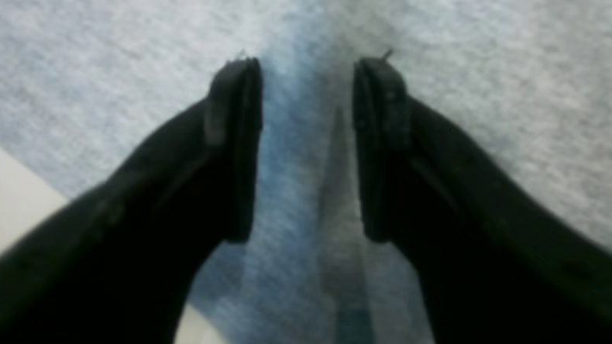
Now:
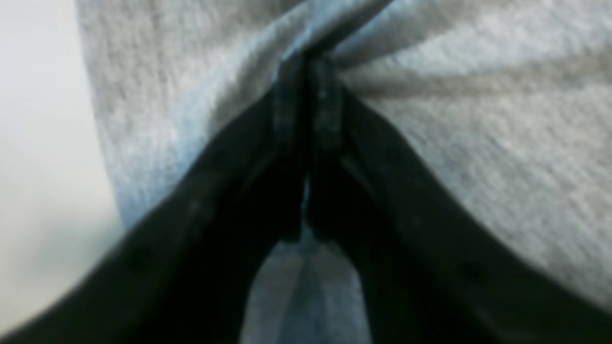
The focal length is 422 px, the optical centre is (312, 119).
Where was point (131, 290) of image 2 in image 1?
on the gripper
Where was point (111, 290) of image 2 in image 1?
on the gripper
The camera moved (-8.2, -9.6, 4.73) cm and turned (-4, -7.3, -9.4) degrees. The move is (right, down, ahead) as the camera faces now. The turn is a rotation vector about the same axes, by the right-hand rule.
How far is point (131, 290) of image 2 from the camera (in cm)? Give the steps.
Same point in image 1: it moves with the camera, so can't triangulate
Estimated depth: about 5.8 cm
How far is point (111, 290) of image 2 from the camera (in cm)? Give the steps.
Same point in image 1: it moves with the camera, so can't triangulate
Estimated depth: about 5.8 cm
